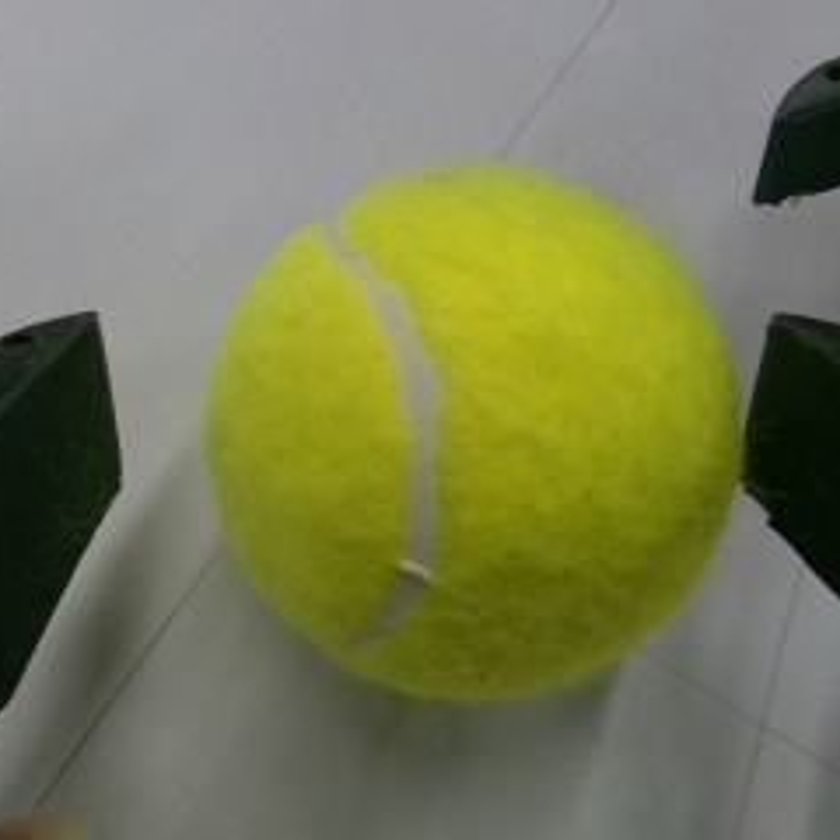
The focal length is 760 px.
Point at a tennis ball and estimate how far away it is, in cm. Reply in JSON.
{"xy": [477, 446], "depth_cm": 7.0}
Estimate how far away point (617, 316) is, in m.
0.074
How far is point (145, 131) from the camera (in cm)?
15.7
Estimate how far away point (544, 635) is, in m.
0.076
